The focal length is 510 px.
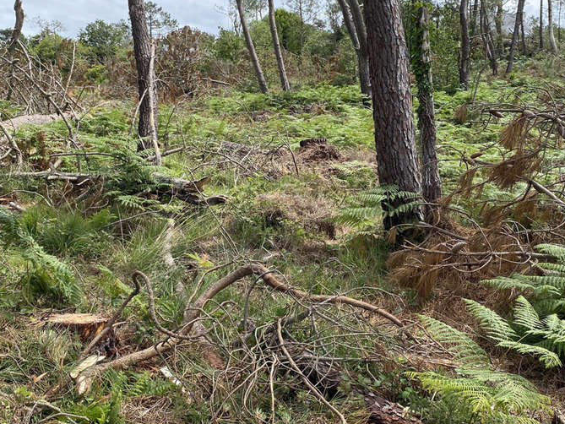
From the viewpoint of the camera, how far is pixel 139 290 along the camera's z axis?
3.21 meters

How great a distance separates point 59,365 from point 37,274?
0.90m

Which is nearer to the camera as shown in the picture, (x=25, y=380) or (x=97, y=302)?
(x=25, y=380)

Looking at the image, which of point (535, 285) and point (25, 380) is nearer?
point (25, 380)

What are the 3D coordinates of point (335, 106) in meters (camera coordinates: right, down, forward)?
(1.35, -2.73, 12.94)

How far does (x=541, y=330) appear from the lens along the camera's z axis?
2.97 m

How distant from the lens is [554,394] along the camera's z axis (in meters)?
2.98

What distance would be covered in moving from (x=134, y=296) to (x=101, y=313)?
276mm

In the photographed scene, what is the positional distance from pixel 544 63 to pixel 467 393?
979 inches

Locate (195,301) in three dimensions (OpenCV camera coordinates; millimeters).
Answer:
(-561, 567, 3285)

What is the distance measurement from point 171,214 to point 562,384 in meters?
3.60

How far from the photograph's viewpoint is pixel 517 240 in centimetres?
382

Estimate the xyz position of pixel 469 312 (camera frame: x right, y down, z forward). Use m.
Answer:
(1.28, 0.68, 3.58)

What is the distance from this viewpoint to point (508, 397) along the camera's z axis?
7.35 ft

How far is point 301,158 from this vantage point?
25.7ft

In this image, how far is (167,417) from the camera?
250 centimetres

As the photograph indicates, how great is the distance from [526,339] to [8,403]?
2.93 meters

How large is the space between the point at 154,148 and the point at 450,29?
11.9 m

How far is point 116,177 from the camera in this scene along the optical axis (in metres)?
5.34

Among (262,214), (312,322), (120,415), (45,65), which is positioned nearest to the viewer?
(120,415)

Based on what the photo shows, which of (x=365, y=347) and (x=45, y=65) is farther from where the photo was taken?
(x=45, y=65)

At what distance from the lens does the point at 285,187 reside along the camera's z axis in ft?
21.3

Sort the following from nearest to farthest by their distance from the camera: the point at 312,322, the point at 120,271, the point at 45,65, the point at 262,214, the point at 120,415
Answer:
the point at 120,415
the point at 312,322
the point at 120,271
the point at 262,214
the point at 45,65
